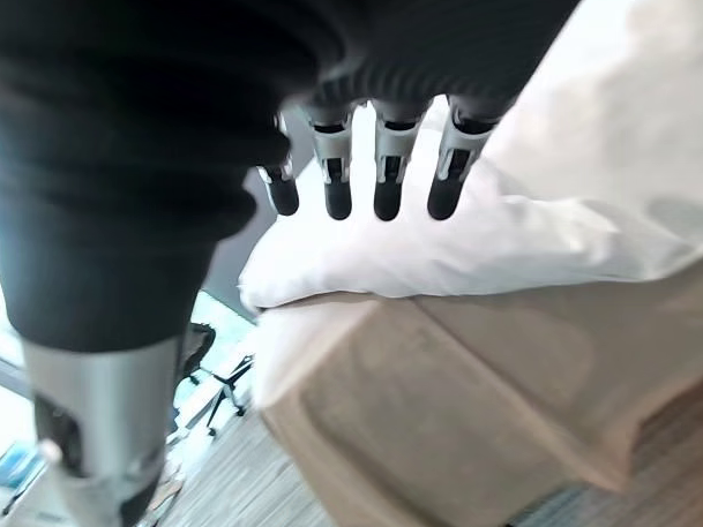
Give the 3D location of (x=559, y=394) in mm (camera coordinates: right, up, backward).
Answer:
(205, -130, -369)

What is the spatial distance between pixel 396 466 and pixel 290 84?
411 millimetres

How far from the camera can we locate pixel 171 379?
0.083 metres

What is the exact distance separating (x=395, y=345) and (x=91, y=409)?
298mm

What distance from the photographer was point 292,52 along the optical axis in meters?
0.062

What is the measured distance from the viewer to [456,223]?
315mm

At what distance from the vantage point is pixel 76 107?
0.048 m

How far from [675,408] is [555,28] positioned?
28.79 inches

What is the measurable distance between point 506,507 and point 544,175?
361 millimetres

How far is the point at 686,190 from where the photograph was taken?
0.939ft

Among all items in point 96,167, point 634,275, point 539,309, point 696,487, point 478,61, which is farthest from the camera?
point 696,487

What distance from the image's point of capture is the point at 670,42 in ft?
0.934

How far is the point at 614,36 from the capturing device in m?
0.312

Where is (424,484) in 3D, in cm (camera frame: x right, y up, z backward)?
(7.9, -24.2, -39.4)

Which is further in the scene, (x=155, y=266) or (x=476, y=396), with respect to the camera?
(x=476, y=396)

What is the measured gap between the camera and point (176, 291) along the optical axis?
71 millimetres

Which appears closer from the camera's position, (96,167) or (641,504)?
(96,167)

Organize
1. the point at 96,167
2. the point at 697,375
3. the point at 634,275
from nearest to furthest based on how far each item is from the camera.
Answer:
the point at 96,167, the point at 634,275, the point at 697,375

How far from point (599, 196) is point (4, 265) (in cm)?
33.9

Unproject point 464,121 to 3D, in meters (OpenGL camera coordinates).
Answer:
(0.033, 0.042, -0.112)

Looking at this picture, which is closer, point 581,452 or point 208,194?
point 208,194

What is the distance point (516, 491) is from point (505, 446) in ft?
0.217

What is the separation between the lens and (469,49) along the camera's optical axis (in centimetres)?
7.5
